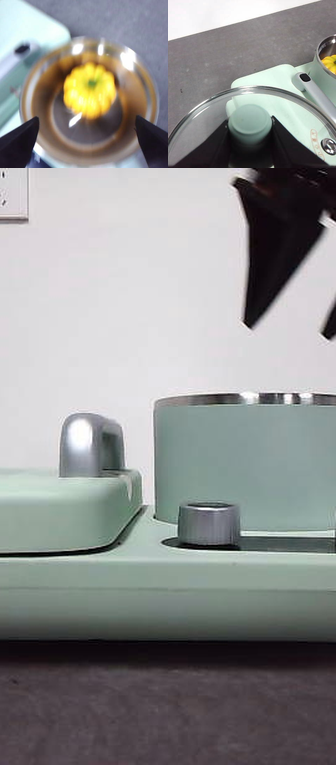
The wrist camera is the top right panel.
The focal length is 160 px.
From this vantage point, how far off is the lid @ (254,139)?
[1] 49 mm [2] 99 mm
[2]
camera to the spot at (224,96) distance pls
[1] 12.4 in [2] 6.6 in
[2]
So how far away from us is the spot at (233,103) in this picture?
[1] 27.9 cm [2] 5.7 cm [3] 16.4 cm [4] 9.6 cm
[3]
